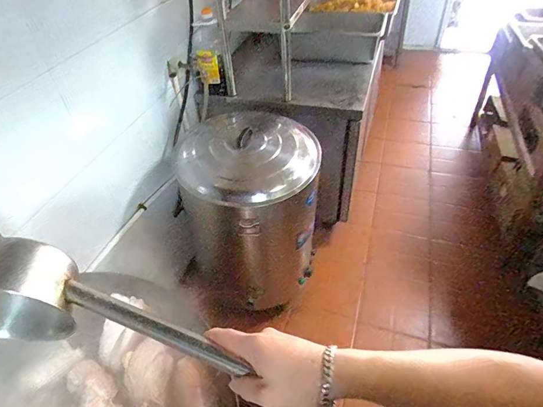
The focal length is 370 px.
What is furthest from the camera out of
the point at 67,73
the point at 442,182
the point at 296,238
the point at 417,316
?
the point at 442,182

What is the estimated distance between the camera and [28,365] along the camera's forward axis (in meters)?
0.61

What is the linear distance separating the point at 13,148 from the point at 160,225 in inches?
24.20

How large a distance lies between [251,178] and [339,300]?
912 millimetres

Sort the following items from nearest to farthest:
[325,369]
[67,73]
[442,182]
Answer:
[325,369]
[67,73]
[442,182]

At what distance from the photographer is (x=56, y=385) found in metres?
0.59

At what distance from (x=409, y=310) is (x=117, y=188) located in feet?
4.74

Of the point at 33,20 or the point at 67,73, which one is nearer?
the point at 33,20

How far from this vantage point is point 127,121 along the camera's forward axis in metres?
1.39

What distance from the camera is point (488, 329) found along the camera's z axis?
1691 mm

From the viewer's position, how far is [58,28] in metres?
1.08

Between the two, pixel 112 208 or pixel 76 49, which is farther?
pixel 112 208

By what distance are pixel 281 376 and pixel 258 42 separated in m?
1.48

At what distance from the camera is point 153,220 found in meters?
1.49

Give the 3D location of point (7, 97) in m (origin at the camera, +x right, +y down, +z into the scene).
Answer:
(-0.748, -0.301, 1.004)

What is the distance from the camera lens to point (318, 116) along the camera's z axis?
1671 mm

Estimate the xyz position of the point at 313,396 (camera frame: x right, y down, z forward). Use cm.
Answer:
(3.7, 17.4, 33.4)

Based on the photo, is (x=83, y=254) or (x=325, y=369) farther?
(x=83, y=254)

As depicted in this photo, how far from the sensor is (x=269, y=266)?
1.61 m

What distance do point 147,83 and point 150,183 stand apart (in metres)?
0.40

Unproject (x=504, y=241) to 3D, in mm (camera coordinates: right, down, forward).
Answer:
(1069, 174, 1759)

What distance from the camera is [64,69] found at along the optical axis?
1134mm

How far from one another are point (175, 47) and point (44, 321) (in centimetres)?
132.9
